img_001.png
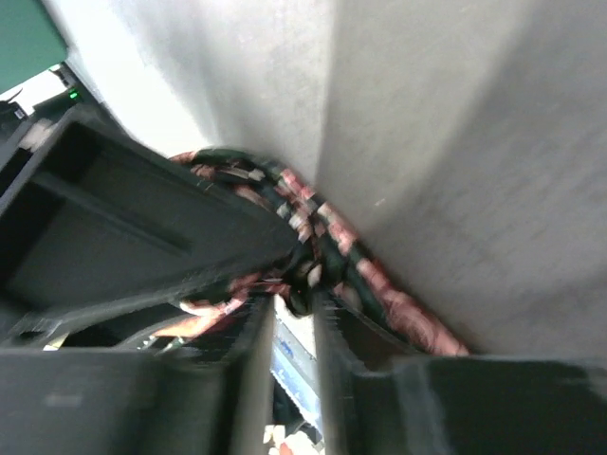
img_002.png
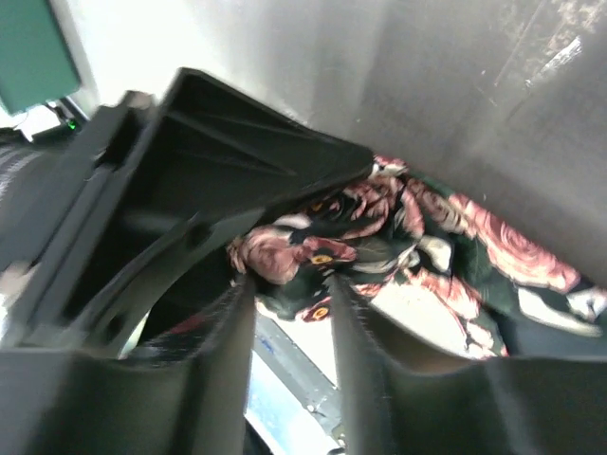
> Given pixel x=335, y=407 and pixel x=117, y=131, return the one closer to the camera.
Pixel x=117, y=131
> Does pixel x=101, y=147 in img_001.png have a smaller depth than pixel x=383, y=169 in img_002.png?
Yes
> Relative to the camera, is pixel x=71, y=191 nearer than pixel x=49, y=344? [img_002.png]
No
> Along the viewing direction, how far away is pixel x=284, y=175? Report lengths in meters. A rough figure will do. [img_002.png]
0.13 meters
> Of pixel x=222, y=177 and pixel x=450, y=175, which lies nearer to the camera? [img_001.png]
Pixel x=450, y=175
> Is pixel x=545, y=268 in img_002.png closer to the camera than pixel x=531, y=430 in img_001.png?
No
